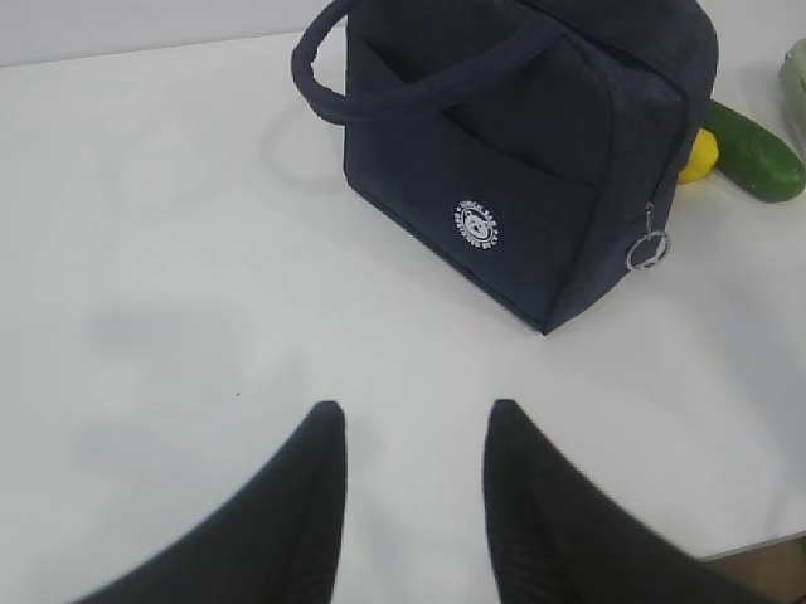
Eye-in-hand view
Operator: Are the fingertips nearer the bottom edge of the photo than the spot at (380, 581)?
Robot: no
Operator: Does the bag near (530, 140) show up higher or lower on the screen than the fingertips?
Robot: higher
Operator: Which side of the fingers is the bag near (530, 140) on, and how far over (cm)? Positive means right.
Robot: 6.1
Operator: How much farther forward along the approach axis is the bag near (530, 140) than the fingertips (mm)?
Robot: 225
